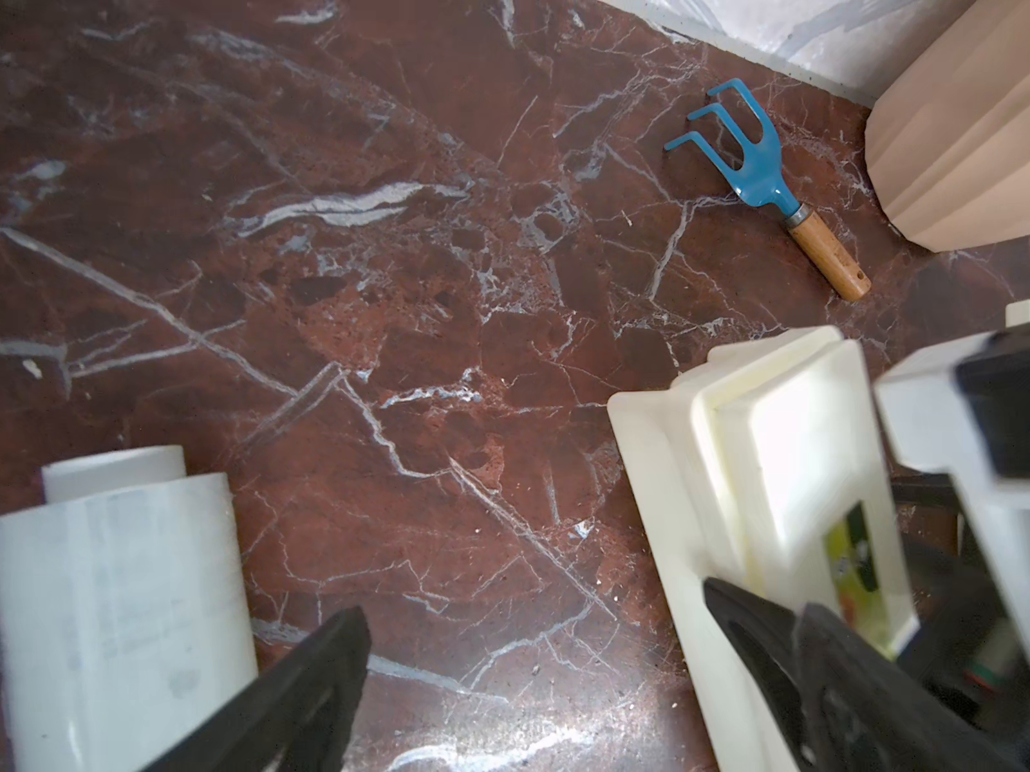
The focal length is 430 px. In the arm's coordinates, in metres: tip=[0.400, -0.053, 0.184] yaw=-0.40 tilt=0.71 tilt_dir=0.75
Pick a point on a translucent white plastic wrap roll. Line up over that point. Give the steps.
Translucent white plastic wrap roll: pixel (125, 628)
Going straight down, the gripper lands at: (482, 526)
Error right in the image ≈ -0.131 m
Error up in the image ≈ -0.021 m
Image right, in the arm's axes = (cos(yaw), sin(yaw)) = (cos(-0.40), sin(-0.40)) = (0.921, -0.389)
Image up, in the arm's axes = (-sin(yaw), cos(yaw)) = (0.389, 0.921)
Move = error right * image right + error up * image up = -0.131 * (0.921, -0.389) + (-0.021) * (0.389, 0.921) = (-0.129, 0.032) m
Goal = tip + move = (0.400, -0.053) + (-0.129, 0.032) = (0.271, -0.021) m
Length of the move = sqrt((-0.129)^2 + 0.032^2) = 0.133 m
Lined up before moving (within 0.02 m)? 0.133 >= 0.02, so no
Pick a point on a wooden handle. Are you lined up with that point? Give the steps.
Wooden handle: pixel (811, 234)
Going straight down, the gripper lands at: (482, 526)
Error right in the image ≈ 0.243 m
Error up in the image ≈ 0.199 m
Image right, in the arm's axes = (cos(yaw), sin(yaw)) = (cos(-0.40), sin(-0.40)) = (0.921, -0.389)
Image up, in the arm's axes = (-sin(yaw), cos(yaw)) = (0.389, 0.921)
Move = error right * image right + error up * image up = 0.243 * (0.921, -0.389) + 0.199 * (0.389, 0.921) = (0.301, 0.089) m
Goal = tip + move = (0.400, -0.053) + (0.301, 0.089) = (0.701, 0.036) m
Length of the move = sqrt(0.301^2 + 0.089^2) = 0.314 m
Lined up (within 0.02 m)? 0.314 >= 0.02, so no
